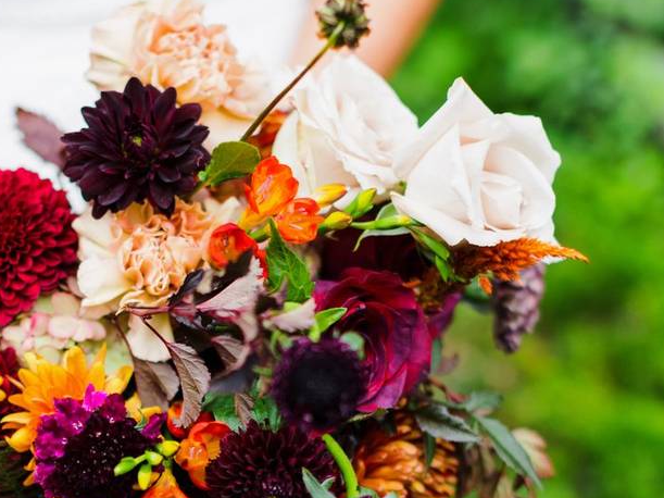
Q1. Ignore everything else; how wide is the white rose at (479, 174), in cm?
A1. The white rose at (479, 174): about 7 centimetres.

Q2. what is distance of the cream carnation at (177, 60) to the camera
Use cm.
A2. Roughly 73 centimetres from the viewpoint.

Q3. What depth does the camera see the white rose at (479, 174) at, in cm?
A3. I'd estimate 70 centimetres.

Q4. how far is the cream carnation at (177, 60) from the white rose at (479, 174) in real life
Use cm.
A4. It comes to 15 centimetres.

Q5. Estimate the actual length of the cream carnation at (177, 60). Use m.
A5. It measures roughly 0.09 metres.

